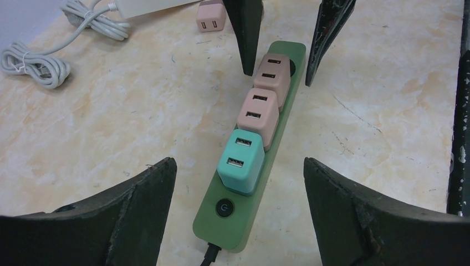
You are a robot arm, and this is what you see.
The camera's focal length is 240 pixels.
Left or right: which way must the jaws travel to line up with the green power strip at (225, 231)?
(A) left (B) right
(A)

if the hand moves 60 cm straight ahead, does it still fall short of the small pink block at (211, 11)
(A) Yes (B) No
(B)

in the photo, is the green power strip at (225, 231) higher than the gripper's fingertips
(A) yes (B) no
(B)

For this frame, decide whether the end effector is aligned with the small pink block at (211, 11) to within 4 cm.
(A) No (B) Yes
(A)

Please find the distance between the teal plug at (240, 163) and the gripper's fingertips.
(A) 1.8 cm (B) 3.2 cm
(B)

